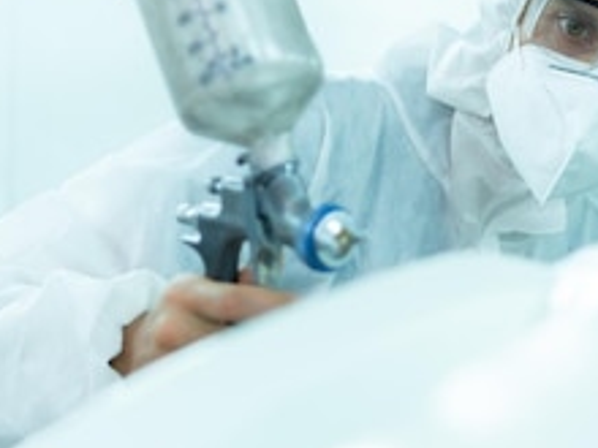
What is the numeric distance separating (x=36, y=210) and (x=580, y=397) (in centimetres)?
87

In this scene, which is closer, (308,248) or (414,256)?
(308,248)

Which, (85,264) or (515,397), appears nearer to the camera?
(515,397)

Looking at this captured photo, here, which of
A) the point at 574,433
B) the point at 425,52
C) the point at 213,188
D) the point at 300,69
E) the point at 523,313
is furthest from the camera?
the point at 425,52

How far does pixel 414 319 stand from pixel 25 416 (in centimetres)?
66

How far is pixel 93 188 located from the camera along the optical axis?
4.24 ft

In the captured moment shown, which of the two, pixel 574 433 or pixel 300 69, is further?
pixel 300 69

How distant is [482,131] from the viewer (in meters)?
1.47

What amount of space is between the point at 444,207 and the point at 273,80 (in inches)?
29.4

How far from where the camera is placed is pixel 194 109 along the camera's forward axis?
2.67 ft

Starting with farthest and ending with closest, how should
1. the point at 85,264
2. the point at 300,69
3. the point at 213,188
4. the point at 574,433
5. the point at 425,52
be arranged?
the point at 425,52
the point at 85,264
the point at 213,188
the point at 300,69
the point at 574,433

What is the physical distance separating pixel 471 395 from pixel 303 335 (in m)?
0.08

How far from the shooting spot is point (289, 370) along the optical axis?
1.72ft

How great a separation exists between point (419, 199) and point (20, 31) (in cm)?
90

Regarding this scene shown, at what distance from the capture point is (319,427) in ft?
1.62

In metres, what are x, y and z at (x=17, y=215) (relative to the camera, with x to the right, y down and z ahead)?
(-0.27, -0.01, 1.29)

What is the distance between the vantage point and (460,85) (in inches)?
57.6

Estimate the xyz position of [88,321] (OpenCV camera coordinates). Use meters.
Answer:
(-0.17, 0.08, 1.11)

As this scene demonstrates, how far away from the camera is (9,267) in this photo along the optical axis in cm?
123

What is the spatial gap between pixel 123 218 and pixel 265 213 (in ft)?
1.30

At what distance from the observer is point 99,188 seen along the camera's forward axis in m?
1.29

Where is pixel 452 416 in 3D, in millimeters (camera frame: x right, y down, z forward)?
(55, 69, 492)

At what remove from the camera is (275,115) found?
2.72 feet
